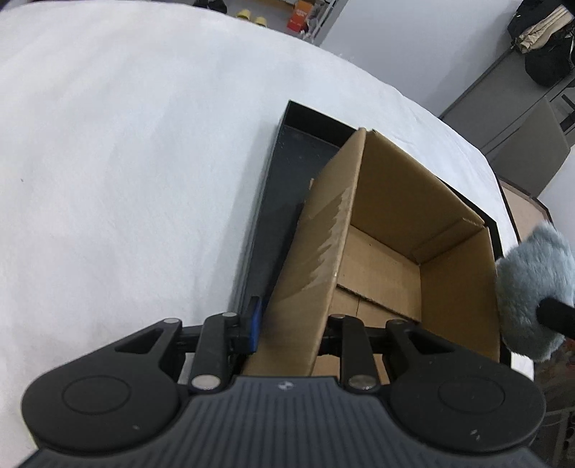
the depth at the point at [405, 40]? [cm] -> 105.2 centimetres
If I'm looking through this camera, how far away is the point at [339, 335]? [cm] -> 10.1 centimetres
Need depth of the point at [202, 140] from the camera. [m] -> 0.258 metres
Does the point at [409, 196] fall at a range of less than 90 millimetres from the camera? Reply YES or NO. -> NO
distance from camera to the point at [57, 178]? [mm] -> 176 millimetres
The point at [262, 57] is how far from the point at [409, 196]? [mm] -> 363 millimetres
